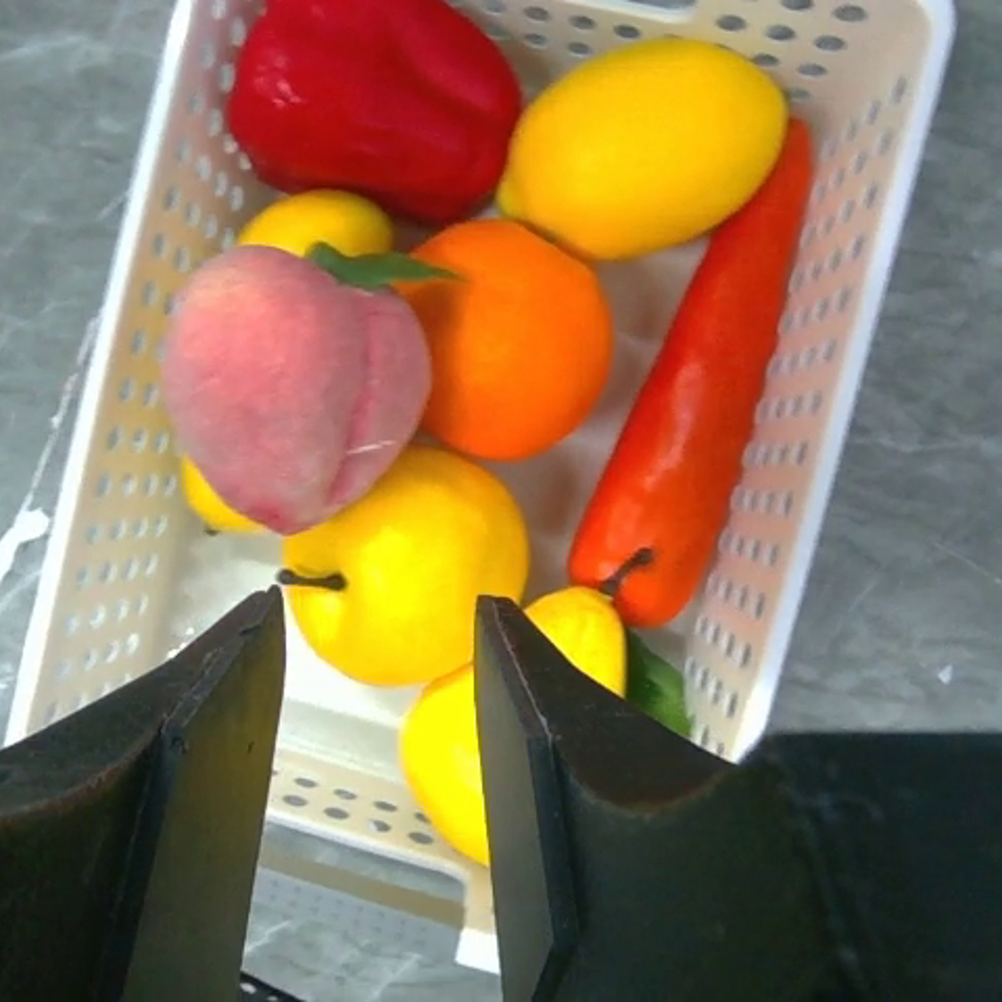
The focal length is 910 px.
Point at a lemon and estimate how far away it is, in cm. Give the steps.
Position in the image: (316, 218)
Opposite edges: (249, 223), (389, 223)
Apparent size = 389 - 249 = 140 px
Real size ≈ 4.5 cm
Depth = focal length * real size / apparent size = 910 * 4.5 / 140 = 29.2 cm
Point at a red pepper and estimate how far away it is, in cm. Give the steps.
Position in the image: (376, 92)
Opposite edges: (237, 67), (512, 129)
Apparent size = sqrt((512 - 237)^2 + (129 - 67)^2) = 282 px
Real size ≈ 8.7 cm
Depth = focal length * real size / apparent size = 910 * 8.7 / 282 = 28.1 cm
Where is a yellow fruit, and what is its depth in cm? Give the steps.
Position in the image: (648, 136)
Opposite edges: (541, 95), (746, 198)
Apparent size = sqrt((746 - 541)^2 + (198 - 95)^2) = 229 px
Real size ≈ 7.1 cm
Depth = focal length * real size / apparent size = 910 * 7.1 / 229 = 28.2 cm
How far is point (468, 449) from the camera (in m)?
0.276
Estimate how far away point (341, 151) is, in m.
0.279
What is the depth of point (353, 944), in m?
0.344
